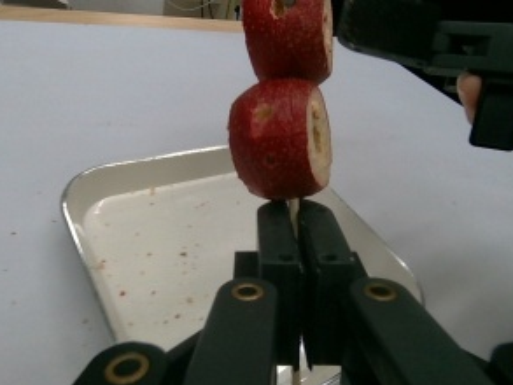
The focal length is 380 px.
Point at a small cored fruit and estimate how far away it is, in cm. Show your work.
Pixel: (279, 123)
Edges: (279, 79), (279, 198)
Size in the image = 198 - 79 = 119 px
Physical size ≈ 2.8 cm
Distance from the camera = focal length * physical size / size in the image = 380 * 2.8 / 119 = 8.9 cm
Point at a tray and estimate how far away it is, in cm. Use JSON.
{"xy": [160, 210], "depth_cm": 21.3}
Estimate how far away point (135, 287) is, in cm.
17.4
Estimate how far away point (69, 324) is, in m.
0.157
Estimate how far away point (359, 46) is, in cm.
15.6
